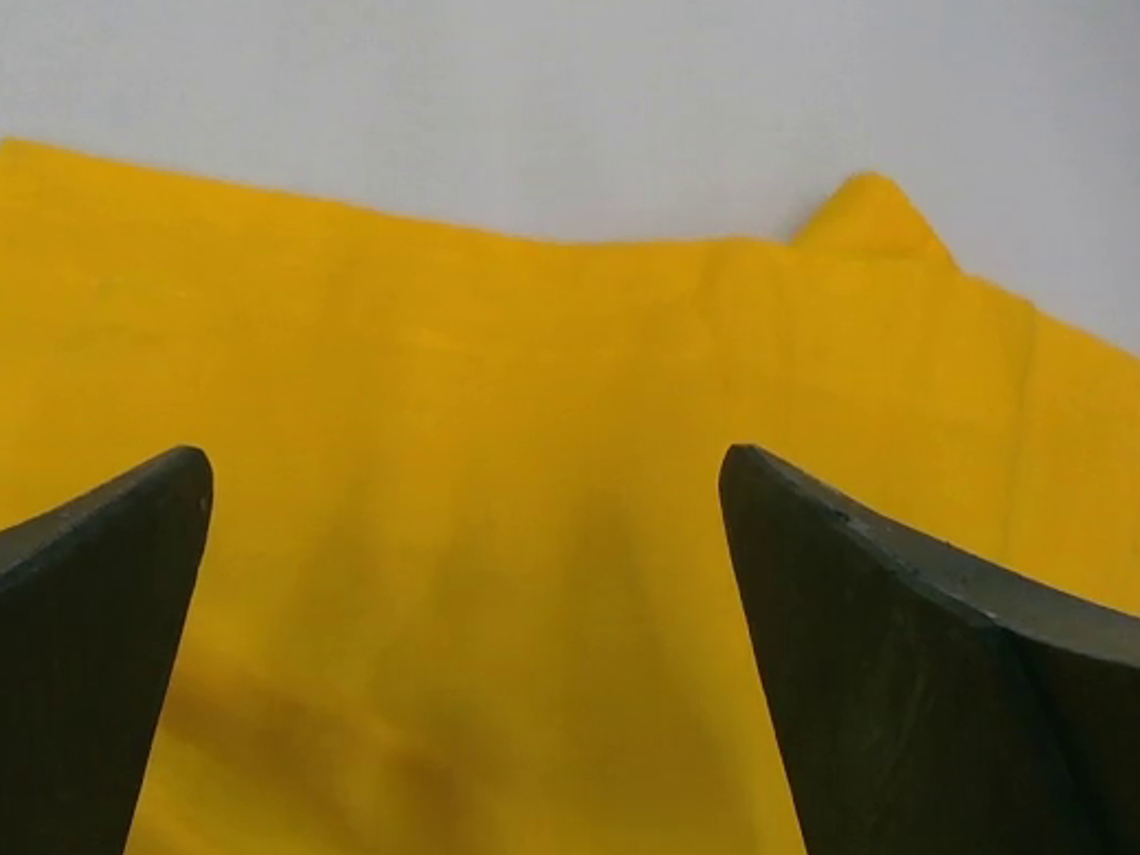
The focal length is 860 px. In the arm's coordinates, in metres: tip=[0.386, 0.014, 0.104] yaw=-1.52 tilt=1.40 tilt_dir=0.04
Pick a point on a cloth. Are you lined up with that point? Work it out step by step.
Cloth: pixel (468, 640)
Where the gripper would land if it went straight down: (458, 589)
Error right in the picture ≈ 0.003 m
Error up in the picture ≈ -0.012 m
Picture right, in the arm's axes = (cos(yaw), sin(yaw)) = (cos(-1.52), sin(-1.52)) = (0.051, -0.999)
Picture up, in the arm's axes = (-sin(yaw), cos(yaw)) = (0.999, 0.051)
Move = error right · picture right + error up · picture up = 0.003 · (0.051, -0.999) + (-0.012) · (0.999, 0.051) = (-0.012, -0.004) m
Goal = tip + move = (0.386, 0.014) + (-0.012, -0.004) = (0.374, 0.010) m
Distance to move = √((-0.012)² + (-0.004)²) = 0.013 m
Lined up (within 0.02 m)? 0.013 < 0.02, so yes
